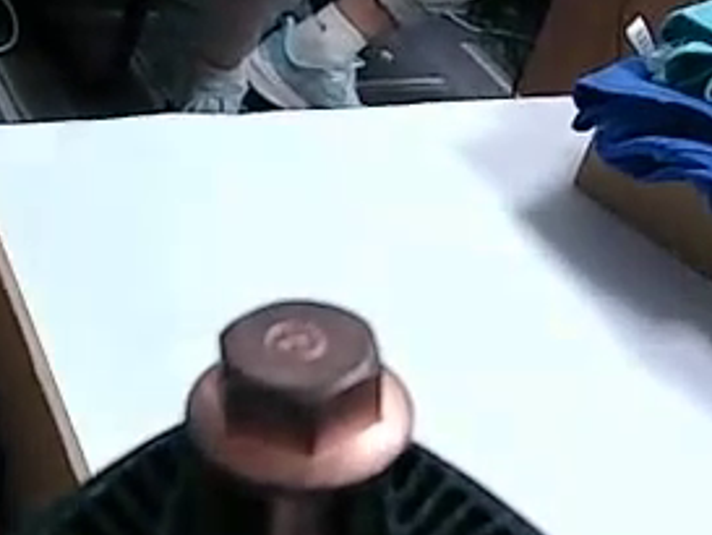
Depth to the copper hex-head bolt at (301, 377), please. Reply in plain English.
Answer:
The copper hex-head bolt at (301, 377) sits about 116 mm away.
From the camera's viewpoint, is pixel (92, 215) closer in than pixel (126, 103)? Yes or no?
Answer:
yes
Depth of pixel (45, 194) from the viewer? Reply in plain English.
Answer:
Looks like 437 mm.
Compute the depth of pixel (361, 43) in camera coordinates. Reply in plain English.
Answer:
Depth: 1843 mm.
What's the distance to pixel (622, 507) from the camera position? Reply in plain English.
Answer:
396 mm.
What is the depth value of pixel (269, 63)? Reply in plain English.
Answer:
Pixel (269, 63) sits about 1856 mm away.
What's the range from the camera to pixel (564, 528)? Reply in plain English.
Answer:
382 mm, roughly.
